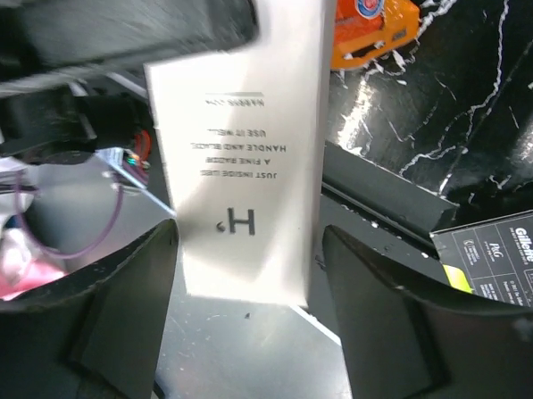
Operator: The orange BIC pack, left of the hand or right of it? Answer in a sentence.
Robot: The orange BIC pack lies to the gripper's right.
